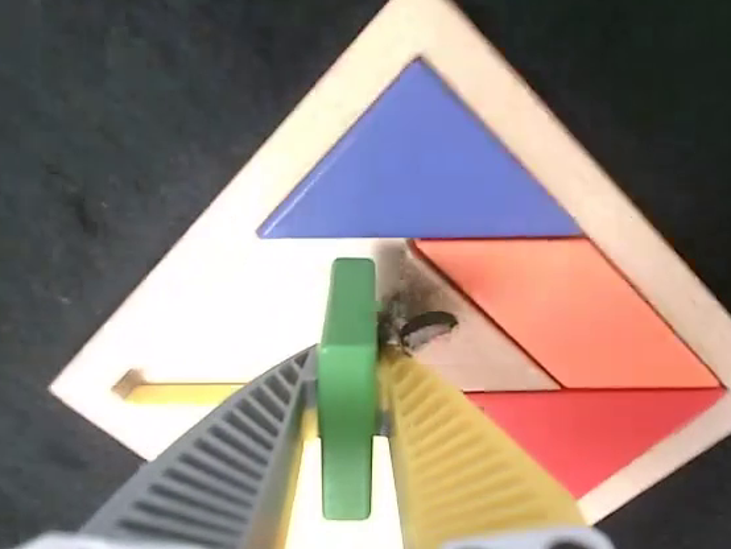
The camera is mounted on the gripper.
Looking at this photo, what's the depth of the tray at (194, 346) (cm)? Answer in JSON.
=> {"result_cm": 13.7}
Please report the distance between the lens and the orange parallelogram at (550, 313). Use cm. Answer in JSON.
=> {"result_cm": 13.1}
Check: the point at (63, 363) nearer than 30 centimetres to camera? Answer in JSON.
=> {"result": true}
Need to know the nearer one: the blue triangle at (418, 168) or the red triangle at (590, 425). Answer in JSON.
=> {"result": "blue triangle"}
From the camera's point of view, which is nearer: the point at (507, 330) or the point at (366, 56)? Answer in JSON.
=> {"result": "point at (366, 56)"}
